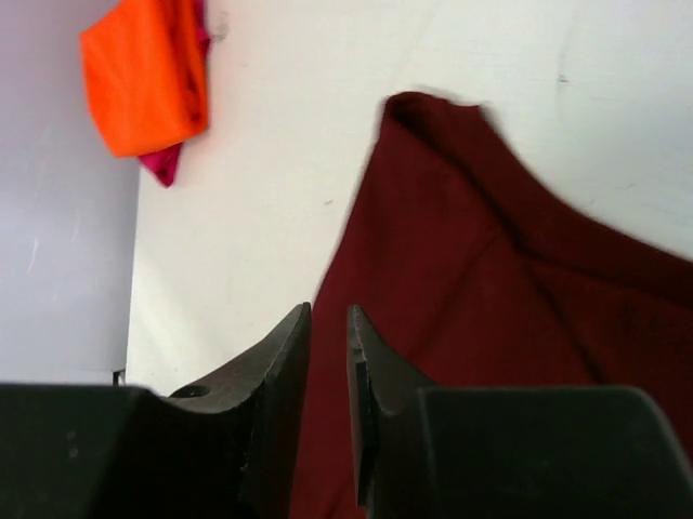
lens-to-hem at x=520, y=323 distance - 19 centimetres
lens-to-point x=280, y=80 distance - 35 centimetres
lens-to-point x=354, y=266 distance - 28 centimetres
lens-to-point x=576, y=28 distance - 17 centimetres
